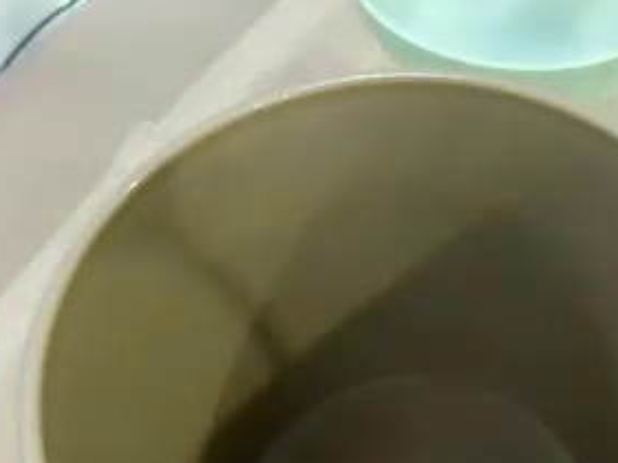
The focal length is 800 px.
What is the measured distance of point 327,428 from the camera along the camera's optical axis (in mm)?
157

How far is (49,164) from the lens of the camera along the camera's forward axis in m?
0.37

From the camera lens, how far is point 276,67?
0.38 metres

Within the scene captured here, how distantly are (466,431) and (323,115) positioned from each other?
0.244ft

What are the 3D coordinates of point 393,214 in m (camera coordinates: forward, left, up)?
(0.132, -0.014, 0.003)

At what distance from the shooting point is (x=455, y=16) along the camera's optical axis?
0.29m

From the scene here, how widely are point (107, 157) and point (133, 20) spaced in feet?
0.35

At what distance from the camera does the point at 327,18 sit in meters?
0.40

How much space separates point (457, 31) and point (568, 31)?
0.04 meters

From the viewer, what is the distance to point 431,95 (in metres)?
0.12

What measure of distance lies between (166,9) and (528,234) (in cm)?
35.4

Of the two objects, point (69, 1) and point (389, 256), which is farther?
point (69, 1)

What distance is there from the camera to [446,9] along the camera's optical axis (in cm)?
29.0

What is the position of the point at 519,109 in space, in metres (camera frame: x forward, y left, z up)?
(0.115, -0.031, 0.018)

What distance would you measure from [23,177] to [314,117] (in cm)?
27.6

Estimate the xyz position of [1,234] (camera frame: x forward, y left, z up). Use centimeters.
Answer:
(34.1, 13.8, 0.0)

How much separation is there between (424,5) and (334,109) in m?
0.18

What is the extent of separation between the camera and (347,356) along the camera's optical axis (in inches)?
5.92

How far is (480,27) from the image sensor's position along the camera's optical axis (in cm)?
28.6
